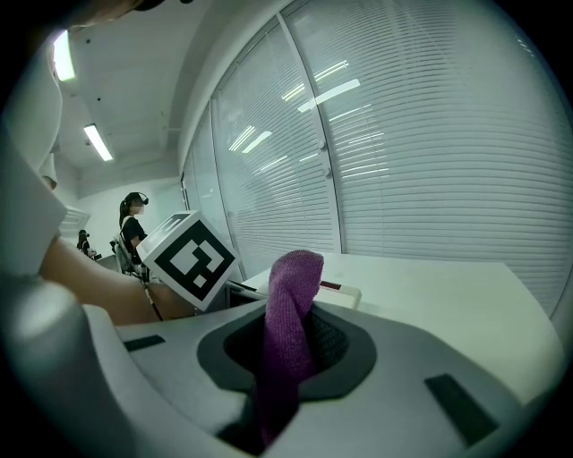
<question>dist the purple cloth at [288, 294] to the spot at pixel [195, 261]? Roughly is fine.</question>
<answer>About 8 cm.</answer>
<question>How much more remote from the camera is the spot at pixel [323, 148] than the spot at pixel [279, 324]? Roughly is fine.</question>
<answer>About 40 cm.</answer>
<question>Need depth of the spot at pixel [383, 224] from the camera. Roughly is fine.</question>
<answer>About 42 cm.</answer>
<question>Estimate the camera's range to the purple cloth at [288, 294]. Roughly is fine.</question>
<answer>About 8 cm.</answer>
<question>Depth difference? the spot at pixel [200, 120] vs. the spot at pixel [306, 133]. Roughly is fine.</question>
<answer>About 84 cm.</answer>
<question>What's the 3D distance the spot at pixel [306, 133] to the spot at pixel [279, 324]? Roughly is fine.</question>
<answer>About 65 cm.</answer>
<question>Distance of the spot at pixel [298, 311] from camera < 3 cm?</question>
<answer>Nope.</answer>
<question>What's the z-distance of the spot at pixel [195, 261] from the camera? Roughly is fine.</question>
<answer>About 10 cm.</answer>
